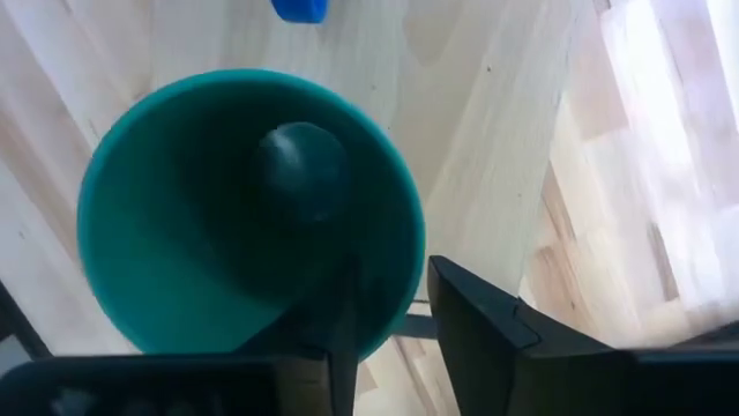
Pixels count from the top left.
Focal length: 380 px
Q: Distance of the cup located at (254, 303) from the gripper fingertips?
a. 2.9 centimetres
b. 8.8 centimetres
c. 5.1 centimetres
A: c
